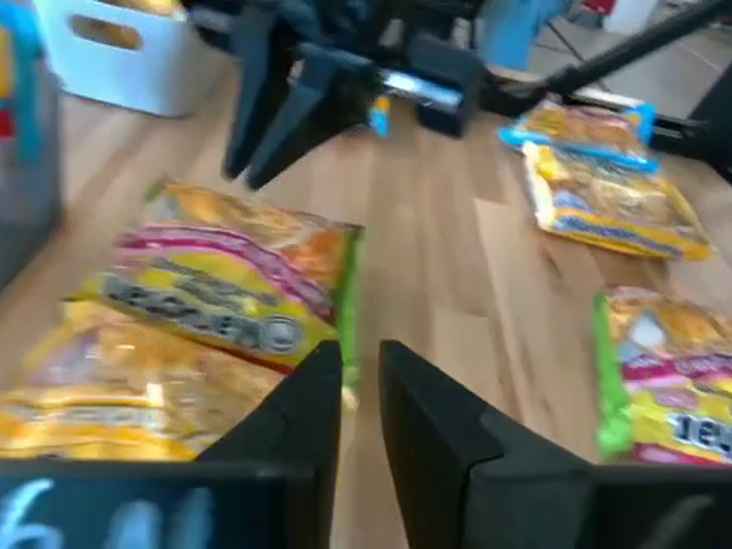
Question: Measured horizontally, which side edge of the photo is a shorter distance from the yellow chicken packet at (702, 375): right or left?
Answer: right

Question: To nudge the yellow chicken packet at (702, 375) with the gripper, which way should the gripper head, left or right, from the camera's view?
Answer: right

